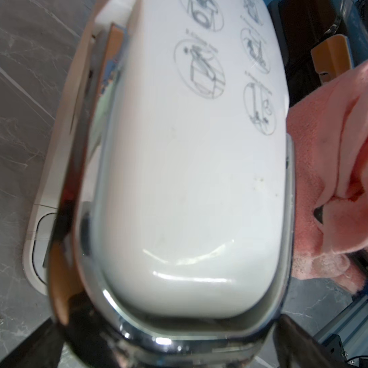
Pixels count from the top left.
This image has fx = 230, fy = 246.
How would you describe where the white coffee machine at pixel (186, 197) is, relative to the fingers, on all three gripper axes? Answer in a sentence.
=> Shift 0.5 centimetres right, 5.6 centimetres up and 0.2 centimetres forward.
